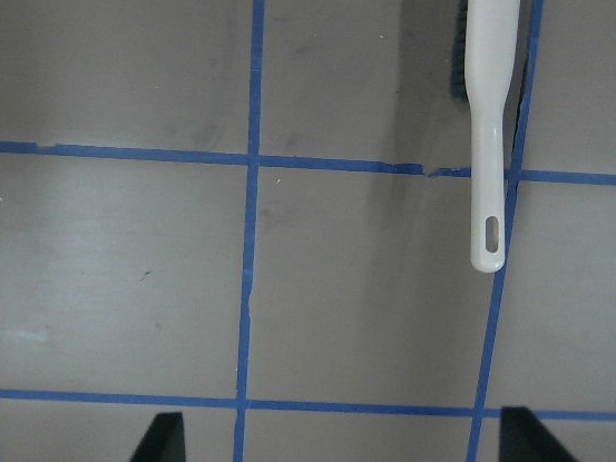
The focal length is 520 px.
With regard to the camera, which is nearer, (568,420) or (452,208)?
(452,208)

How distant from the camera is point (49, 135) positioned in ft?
1.465

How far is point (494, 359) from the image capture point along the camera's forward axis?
508mm

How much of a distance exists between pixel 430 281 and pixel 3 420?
43.8 centimetres

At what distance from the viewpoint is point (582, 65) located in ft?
1.483

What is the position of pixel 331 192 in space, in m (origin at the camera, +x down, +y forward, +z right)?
(-0.035, 0.467, 0.021)

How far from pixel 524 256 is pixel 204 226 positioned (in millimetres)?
298

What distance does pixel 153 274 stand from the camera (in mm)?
477

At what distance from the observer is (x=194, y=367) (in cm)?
49.8

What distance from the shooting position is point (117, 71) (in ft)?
1.436

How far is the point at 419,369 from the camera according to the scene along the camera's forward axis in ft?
1.665

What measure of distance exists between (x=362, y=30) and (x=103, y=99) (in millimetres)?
229

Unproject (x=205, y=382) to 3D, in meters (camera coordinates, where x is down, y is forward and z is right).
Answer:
(0.148, 0.501, -0.100)

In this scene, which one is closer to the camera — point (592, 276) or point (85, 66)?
point (85, 66)

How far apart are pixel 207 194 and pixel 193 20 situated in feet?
0.480

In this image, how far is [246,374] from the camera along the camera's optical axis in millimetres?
501

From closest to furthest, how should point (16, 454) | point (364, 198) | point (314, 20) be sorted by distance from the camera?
point (314, 20), point (364, 198), point (16, 454)

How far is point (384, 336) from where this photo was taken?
1.636 feet

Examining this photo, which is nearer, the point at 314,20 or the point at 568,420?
the point at 314,20

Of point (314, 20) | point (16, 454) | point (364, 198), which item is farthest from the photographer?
point (16, 454)

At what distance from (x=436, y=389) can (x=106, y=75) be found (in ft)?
1.385

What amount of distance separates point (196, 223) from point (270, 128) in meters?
0.108

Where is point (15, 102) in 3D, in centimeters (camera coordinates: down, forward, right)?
(-11.0, 44.0, -25.1)
